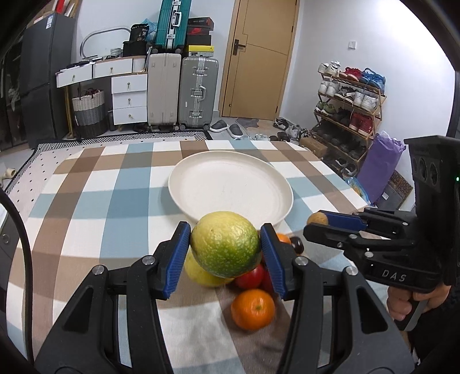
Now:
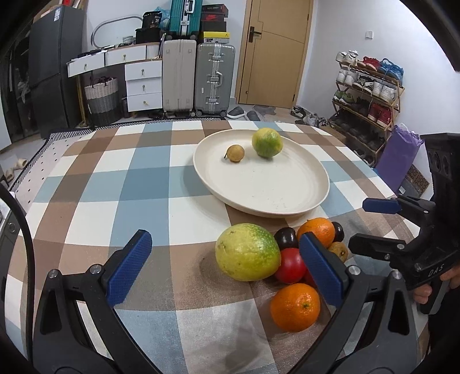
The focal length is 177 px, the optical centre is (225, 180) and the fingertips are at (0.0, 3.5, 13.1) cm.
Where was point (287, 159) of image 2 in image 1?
[255, 178]
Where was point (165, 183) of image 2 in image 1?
[145, 203]
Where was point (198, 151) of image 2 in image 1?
[173, 174]
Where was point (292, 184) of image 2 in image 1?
[258, 201]
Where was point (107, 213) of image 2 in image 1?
[96, 229]
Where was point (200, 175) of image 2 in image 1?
[174, 197]
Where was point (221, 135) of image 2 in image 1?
[195, 157]
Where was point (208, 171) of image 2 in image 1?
[181, 192]
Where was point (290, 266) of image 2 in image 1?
[251, 272]
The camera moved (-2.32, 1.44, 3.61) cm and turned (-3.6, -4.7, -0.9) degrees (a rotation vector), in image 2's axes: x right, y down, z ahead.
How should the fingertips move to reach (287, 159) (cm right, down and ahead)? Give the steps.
Match in image 1: (255, 178)
Lens distortion: too large to triangulate
Depth: about 32.4 cm
Right of the camera: about 11.9 cm
Down from the camera: about -4.0 cm
Offset = (right, down, depth) - fingertips = (11.9, -4.0, 32.4) - (0.0, 3.5, 13.1) = (11.9, -7.5, 19.3) cm
Is that point where the fingertips would close? no
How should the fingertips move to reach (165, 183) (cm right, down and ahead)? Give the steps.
Match in image 1: (145, 203)
Lens distortion: small
Without the rotation = (145, 203) rotated by (3.6, 4.7, 0.9) degrees = (162, 190)
Disparity in y = 190 - 183 = 7 px, too small to triangulate
Depth: about 25.1 cm
Right of the camera: about -8.8 cm
Down from the camera: about 0.4 cm
Offset = (right, down, depth) - fingertips = (-8.8, 0.4, 25.1) - (0.0, 3.5, 13.1) = (-8.8, -3.1, 12.0) cm
Is that point where the fingertips would close? no
